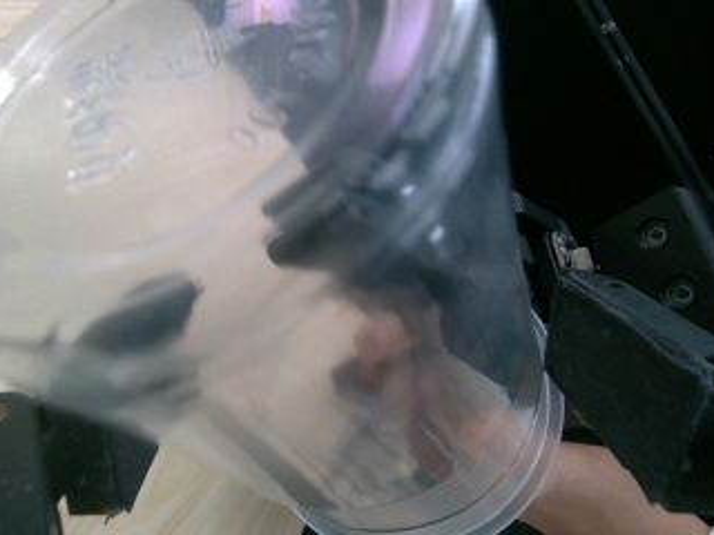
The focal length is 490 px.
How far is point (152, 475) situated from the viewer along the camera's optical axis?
19.0 centimetres

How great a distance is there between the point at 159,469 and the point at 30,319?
80mm

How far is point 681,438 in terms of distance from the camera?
65mm

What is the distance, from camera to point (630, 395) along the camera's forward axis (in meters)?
0.075

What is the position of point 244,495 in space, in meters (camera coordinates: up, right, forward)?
(-0.108, -0.053, 0.224)

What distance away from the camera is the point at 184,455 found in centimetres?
20.7

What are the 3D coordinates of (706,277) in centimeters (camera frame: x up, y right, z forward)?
(-0.3, 9.5, 13.8)

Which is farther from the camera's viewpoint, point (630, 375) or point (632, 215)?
point (632, 215)

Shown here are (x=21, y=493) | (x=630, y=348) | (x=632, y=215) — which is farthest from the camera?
(x=632, y=215)

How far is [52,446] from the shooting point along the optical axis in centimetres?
6.5

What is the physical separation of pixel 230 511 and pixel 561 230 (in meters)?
0.182

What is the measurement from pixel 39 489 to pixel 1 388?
5.57 inches

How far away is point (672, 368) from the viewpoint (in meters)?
0.067

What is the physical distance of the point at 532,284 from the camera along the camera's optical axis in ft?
0.550

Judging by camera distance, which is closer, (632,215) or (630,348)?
(630,348)

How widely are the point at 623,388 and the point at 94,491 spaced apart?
8.0cm

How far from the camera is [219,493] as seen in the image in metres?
0.213
